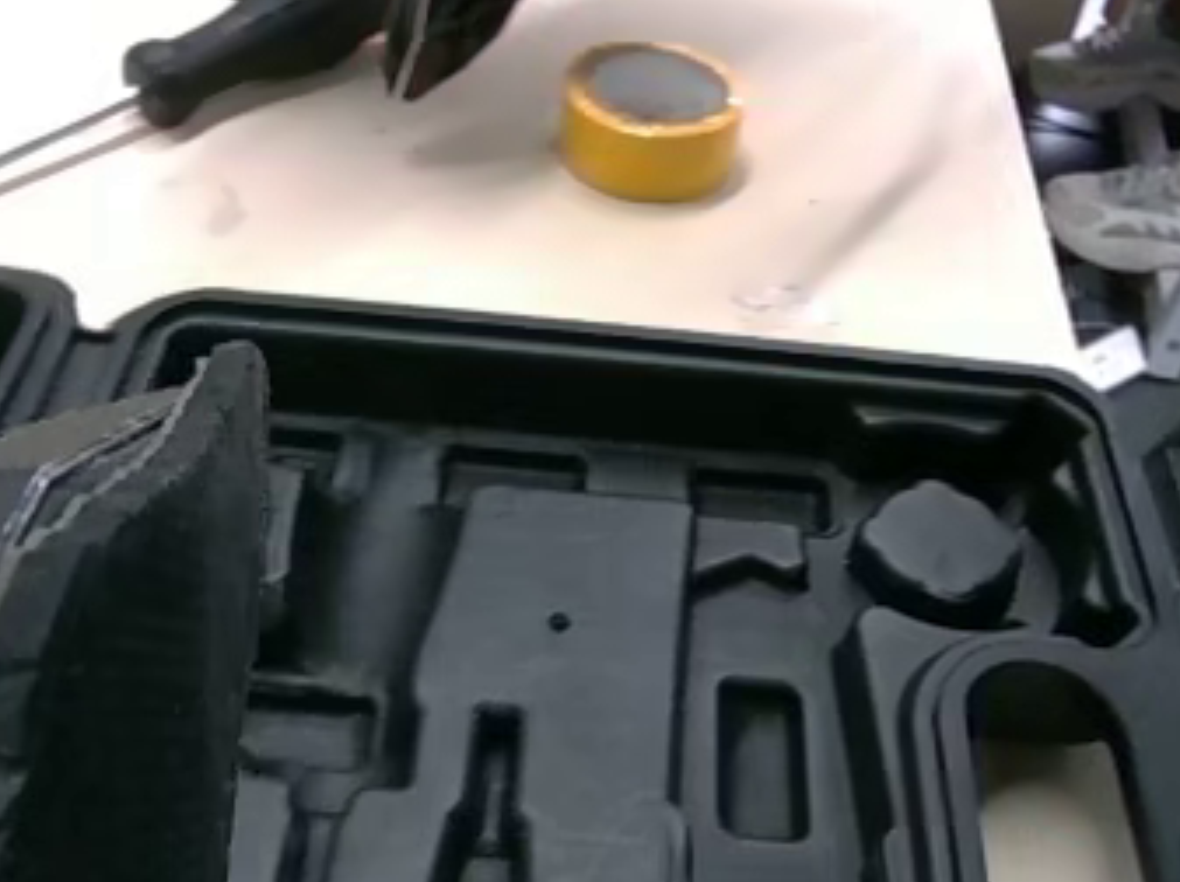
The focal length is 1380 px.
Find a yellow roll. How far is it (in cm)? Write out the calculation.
Position in the image: (646, 134)
Edges: (561, 122), (740, 122)
Size in the image = 740 - 561 = 179 px
True size ≈ 4.8 cm
Distance from the camera = focal length · true size / size in the image = 1380 · 4.8 / 179 = 37.0 cm
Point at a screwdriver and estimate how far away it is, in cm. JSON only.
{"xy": [306, 19], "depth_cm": 37.4}
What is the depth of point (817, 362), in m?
0.280
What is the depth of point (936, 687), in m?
0.229
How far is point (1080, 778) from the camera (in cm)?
24.0
